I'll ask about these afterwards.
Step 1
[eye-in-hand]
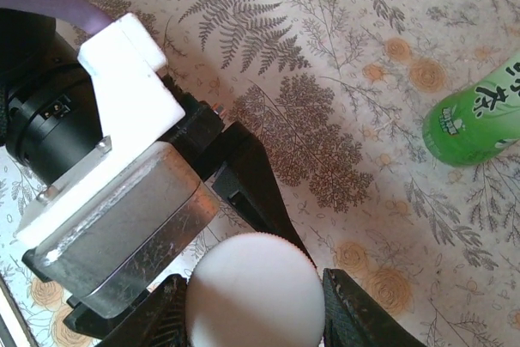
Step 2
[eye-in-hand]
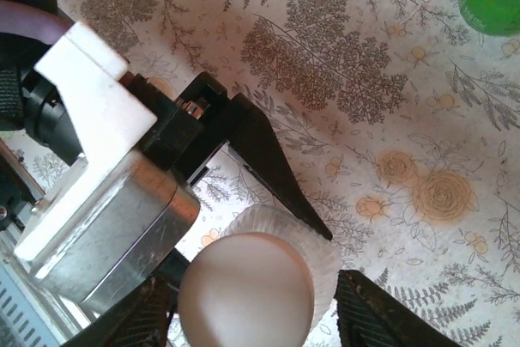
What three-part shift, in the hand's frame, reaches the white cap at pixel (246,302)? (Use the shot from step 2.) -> Head 0.002 metres to the left, 0.001 metres down and 0.005 metres back.
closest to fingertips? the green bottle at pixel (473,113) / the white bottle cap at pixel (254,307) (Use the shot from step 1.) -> The white bottle cap sits closer.
